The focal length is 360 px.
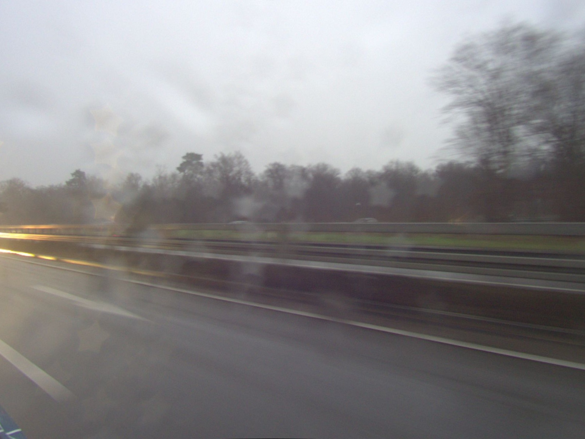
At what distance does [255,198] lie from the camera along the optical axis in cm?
7323

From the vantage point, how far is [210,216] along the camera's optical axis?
72510mm

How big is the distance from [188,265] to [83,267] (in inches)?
187

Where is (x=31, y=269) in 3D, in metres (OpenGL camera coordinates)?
(-8.63, -1.61, -11.61)

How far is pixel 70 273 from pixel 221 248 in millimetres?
4979

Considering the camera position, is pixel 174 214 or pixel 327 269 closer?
pixel 327 269

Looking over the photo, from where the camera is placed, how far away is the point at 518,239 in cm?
592

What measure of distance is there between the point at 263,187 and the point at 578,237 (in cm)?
6798

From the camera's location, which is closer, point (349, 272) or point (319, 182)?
point (349, 272)

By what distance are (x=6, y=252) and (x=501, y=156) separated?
3879 cm

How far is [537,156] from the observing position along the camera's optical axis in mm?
27281

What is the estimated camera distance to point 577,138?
85.5 feet

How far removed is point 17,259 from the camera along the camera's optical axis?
15.3 metres

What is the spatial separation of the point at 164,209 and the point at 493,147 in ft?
202

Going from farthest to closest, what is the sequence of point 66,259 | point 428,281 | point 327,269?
point 66,259 → point 327,269 → point 428,281

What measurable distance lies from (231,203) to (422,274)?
6876cm

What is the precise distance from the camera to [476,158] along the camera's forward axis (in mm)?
43867

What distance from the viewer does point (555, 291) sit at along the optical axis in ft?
17.6

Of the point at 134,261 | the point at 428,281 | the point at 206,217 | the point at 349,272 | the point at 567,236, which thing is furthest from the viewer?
the point at 206,217

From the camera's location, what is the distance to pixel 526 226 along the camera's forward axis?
5.78 meters

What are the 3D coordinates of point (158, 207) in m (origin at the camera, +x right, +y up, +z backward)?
(-28.13, 2.49, -74.80)

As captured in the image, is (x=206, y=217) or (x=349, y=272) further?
(x=206, y=217)

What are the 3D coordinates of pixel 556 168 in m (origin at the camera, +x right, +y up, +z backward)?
(16.01, 3.02, -23.09)
